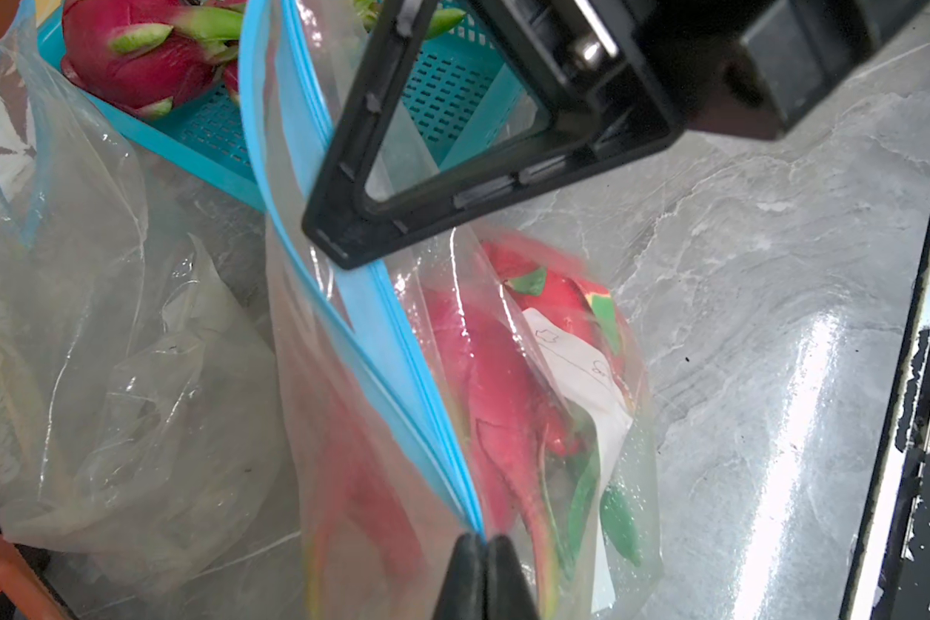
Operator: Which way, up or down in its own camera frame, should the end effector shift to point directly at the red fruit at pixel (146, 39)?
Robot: Up.
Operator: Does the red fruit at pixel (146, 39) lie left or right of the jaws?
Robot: Left.
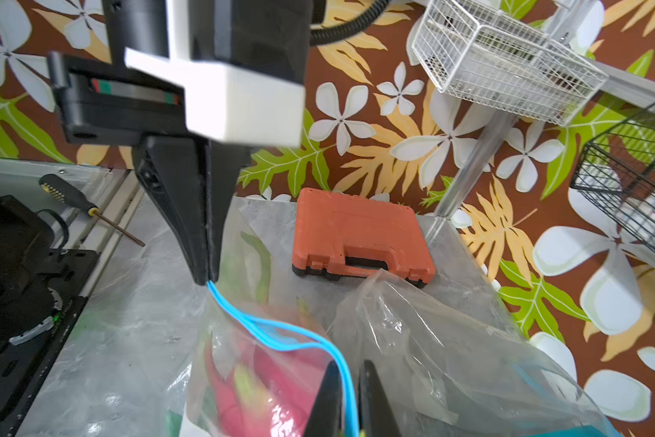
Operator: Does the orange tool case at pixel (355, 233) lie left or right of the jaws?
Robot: Right.
